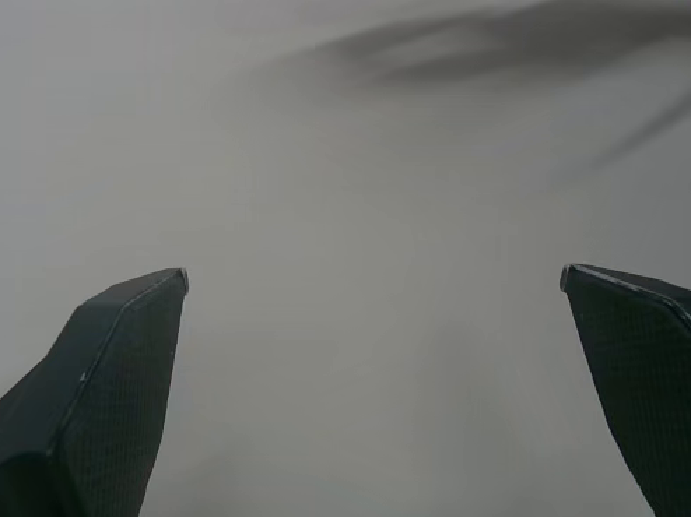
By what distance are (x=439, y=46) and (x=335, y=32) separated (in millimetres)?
52

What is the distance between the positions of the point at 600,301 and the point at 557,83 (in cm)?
17.8

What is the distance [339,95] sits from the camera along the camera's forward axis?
22.8cm

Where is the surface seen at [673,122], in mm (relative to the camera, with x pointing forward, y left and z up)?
(229, -133, 56)

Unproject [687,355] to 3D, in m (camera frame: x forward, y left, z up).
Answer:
(0.072, -0.043, -0.012)

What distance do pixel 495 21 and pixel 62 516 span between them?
0.945ft

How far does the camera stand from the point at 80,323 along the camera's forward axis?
7.1 centimetres

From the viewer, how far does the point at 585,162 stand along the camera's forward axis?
0.670ft

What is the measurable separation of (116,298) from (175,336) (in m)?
0.018

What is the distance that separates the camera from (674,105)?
0.237 m

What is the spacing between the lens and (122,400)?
7.0 centimetres

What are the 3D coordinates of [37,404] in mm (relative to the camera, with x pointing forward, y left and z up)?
(59, 34, -16)

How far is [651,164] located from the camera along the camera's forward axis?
207 mm

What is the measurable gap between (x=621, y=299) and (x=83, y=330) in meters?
0.078

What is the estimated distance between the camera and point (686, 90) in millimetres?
246

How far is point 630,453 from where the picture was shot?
0.084 metres

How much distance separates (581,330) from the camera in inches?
3.96
